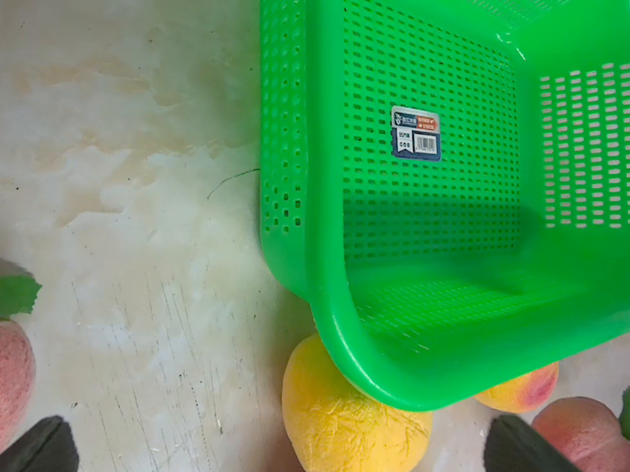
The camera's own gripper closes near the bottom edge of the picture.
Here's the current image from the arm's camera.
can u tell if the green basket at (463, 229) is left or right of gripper Right.
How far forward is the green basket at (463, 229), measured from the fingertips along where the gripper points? 0.239 m.
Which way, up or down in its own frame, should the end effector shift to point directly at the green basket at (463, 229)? Down.
